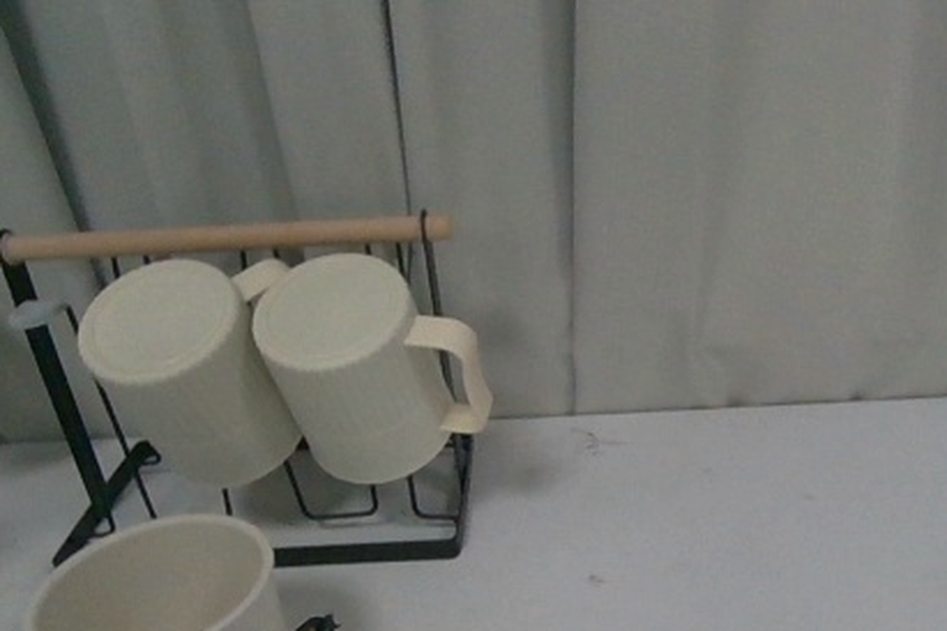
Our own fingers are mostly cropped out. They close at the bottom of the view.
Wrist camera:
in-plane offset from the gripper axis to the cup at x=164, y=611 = Left: 21.5 centimeters, down: 22.5 centimeters.
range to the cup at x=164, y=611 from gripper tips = 39.8 centimeters.
